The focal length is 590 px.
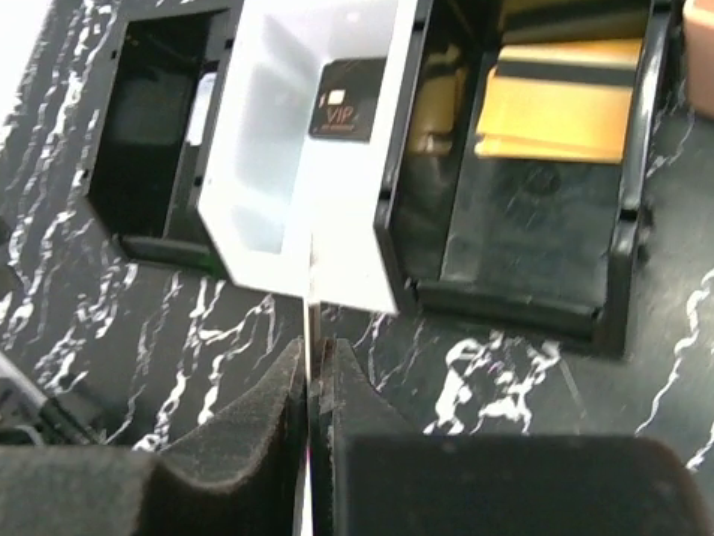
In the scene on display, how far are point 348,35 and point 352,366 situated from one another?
0.31m

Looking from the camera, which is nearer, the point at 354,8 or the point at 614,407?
the point at 614,407

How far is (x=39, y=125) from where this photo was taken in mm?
598

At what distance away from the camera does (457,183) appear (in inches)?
13.99

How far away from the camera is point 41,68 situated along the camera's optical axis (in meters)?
0.61

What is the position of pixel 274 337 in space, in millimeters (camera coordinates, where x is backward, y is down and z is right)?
(-409, 49, -57)

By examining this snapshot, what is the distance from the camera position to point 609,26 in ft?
1.02

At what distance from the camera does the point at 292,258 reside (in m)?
0.36

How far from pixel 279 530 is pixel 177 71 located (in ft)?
1.47

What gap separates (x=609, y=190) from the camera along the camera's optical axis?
1.038 feet

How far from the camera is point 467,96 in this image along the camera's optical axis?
351 millimetres

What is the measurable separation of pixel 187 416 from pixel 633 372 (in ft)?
1.00

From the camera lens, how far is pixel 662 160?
0.31 metres

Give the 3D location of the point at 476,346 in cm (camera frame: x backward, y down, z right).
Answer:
(-33.9, 4.5, 6.9)

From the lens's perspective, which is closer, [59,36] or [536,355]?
[536,355]

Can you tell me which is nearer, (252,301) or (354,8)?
(354,8)

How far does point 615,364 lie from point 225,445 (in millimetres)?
272
